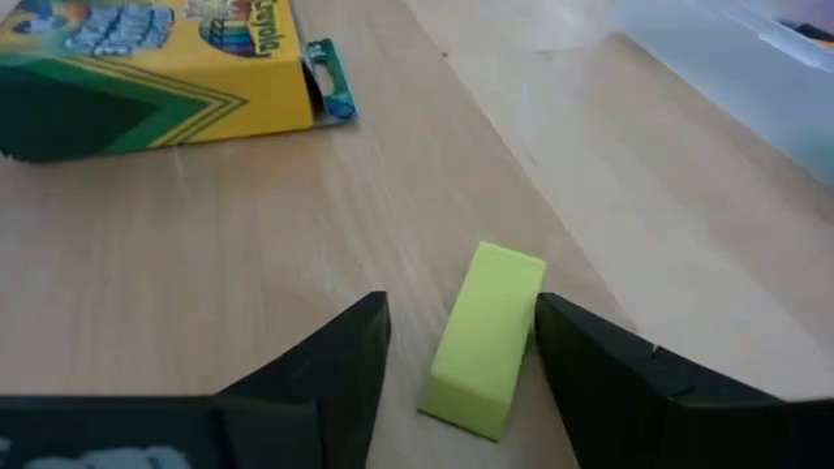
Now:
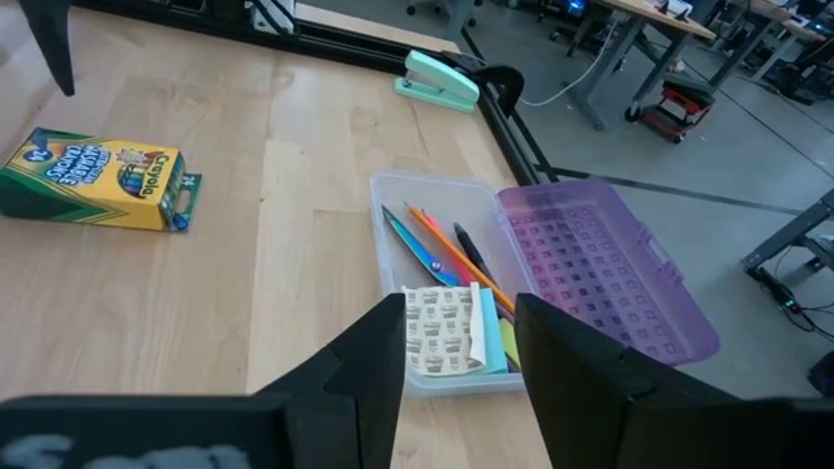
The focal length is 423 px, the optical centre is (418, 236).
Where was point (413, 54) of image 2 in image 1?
out of view
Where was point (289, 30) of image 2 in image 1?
out of view
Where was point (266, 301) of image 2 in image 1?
[575, 206]
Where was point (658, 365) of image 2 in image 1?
on the gripper
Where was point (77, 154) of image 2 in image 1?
[113, 16]
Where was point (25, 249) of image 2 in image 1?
[79, 213]
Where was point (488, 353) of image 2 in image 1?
out of view
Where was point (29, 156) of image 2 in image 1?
[24, 28]
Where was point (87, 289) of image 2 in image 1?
[229, 263]
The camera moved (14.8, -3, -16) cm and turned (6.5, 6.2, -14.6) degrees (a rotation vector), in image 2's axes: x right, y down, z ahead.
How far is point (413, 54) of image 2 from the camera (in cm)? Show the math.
Same point in image 1: out of view, so can't triangulate
Estimated depth ≈ 56.6 cm
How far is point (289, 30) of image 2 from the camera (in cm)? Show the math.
Same point in image 1: out of view, so can't triangulate
Estimated depth ≈ 55.9 cm
